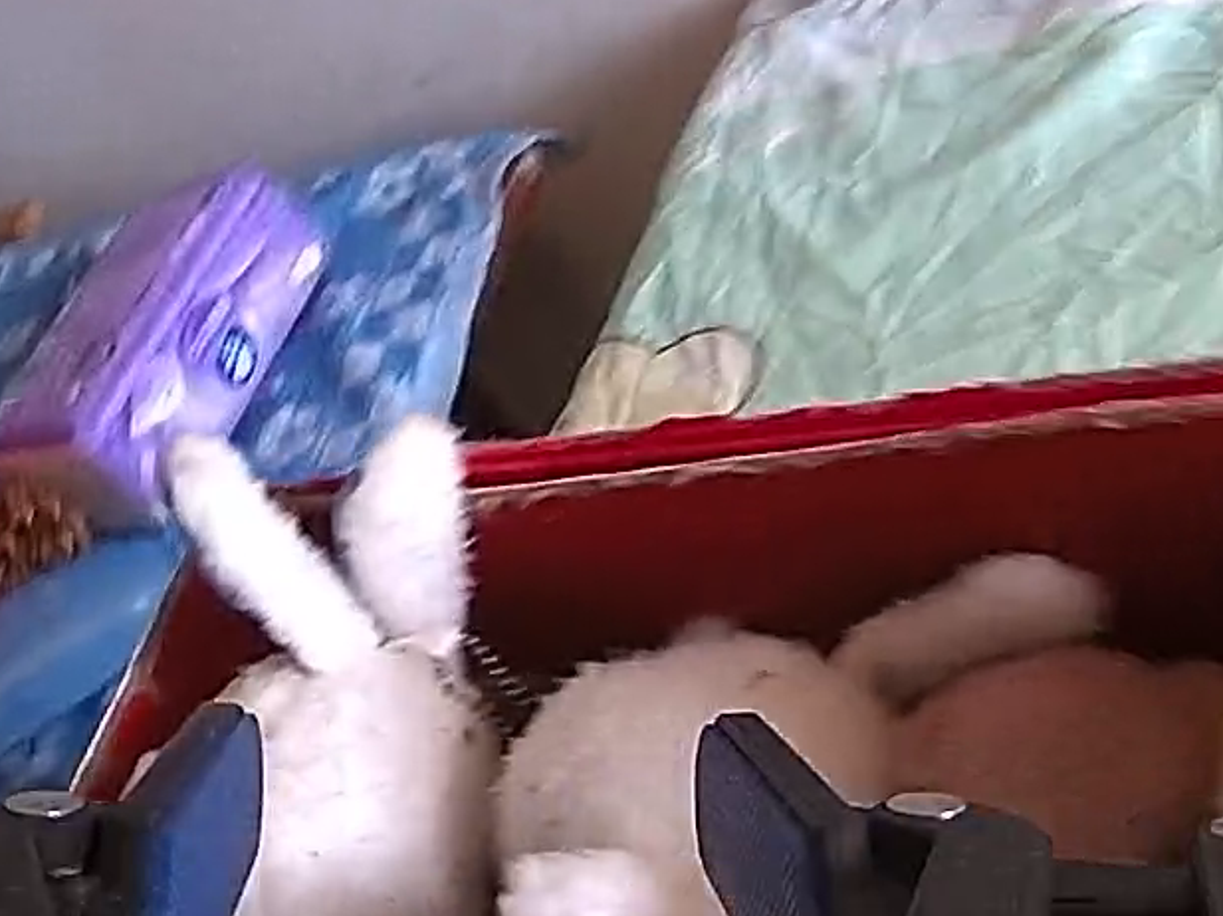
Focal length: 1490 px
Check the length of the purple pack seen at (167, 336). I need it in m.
0.157 meters.

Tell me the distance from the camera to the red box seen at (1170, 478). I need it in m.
0.213 meters.

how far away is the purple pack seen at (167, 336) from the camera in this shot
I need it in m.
0.571 meters.

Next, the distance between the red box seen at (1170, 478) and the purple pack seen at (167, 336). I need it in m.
0.427 meters.

